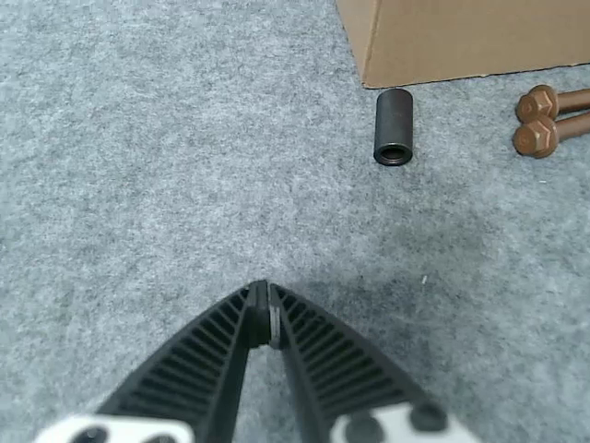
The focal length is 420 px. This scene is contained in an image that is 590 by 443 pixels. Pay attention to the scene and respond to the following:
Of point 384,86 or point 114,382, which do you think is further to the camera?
point 384,86

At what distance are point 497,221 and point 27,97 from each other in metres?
0.25

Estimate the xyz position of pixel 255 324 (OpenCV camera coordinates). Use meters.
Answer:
(-0.011, 0.030, 0.120)

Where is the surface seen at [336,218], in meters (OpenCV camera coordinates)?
(0.020, -0.002, 0.192)

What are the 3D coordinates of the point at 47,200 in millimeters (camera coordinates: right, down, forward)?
(-116, -10, 196)

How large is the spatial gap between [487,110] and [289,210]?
0.12 meters

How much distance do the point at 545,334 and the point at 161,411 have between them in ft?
0.51

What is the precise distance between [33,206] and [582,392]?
24.6 cm

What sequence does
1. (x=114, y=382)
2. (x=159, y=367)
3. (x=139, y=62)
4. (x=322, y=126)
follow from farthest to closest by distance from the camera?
(x=139, y=62) → (x=322, y=126) → (x=114, y=382) → (x=159, y=367)

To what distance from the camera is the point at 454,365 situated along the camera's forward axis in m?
0.16

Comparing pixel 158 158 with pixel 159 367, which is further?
pixel 158 158

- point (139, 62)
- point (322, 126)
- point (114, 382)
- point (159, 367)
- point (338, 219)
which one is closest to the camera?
point (159, 367)

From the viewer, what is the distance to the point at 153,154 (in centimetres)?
20.8

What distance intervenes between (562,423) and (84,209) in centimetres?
21.7

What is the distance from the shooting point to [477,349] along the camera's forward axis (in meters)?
0.17

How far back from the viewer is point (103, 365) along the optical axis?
163 mm

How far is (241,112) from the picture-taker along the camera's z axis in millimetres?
221

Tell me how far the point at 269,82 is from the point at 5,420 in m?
0.19

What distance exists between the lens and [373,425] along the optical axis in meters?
0.07

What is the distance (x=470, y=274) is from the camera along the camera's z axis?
0.18 metres

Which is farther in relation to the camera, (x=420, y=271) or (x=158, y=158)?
(x=158, y=158)

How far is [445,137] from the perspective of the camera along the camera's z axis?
212mm

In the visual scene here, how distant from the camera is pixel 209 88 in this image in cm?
22.8
